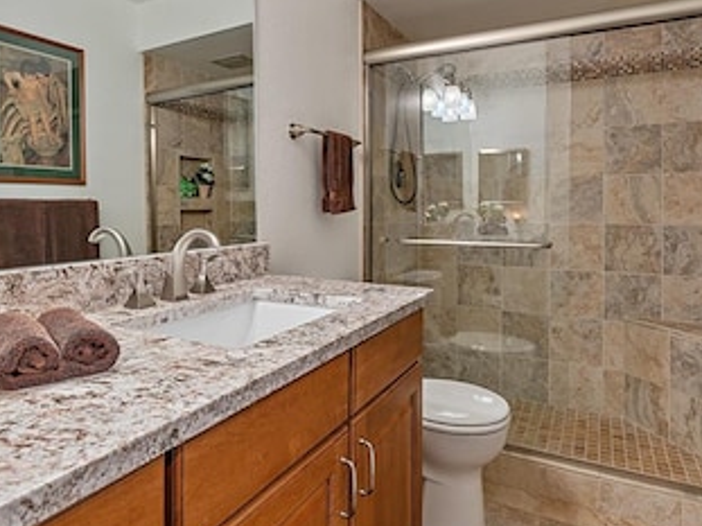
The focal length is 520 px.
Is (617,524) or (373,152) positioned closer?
(617,524)

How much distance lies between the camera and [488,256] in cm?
285

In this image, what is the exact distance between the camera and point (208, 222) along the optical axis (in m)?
1.51

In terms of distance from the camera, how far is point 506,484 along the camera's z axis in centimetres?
218

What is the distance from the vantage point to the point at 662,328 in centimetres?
247

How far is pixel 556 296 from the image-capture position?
2779 millimetres

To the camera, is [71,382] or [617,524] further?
[617,524]

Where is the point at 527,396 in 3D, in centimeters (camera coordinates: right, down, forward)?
(88, 65, 279)

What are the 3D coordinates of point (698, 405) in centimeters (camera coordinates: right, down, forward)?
(139, 55, 226)

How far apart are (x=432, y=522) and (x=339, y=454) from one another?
997mm

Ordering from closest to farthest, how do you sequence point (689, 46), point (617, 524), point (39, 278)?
1. point (39, 278)
2. point (617, 524)
3. point (689, 46)

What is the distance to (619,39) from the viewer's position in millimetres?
2419

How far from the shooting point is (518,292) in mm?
2838

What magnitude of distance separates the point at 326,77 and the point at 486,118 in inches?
41.8

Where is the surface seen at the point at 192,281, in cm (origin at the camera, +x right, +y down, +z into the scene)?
(-44, 4, 143)

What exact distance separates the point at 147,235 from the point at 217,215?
264mm

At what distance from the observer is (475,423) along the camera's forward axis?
1.72 metres

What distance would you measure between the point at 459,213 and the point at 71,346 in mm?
2345

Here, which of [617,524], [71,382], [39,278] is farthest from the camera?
[617,524]

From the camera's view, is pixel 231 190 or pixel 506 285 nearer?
pixel 231 190

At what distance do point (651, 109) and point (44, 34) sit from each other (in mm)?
2619

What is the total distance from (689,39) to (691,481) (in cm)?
185

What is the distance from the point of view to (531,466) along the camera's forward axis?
84.6 inches
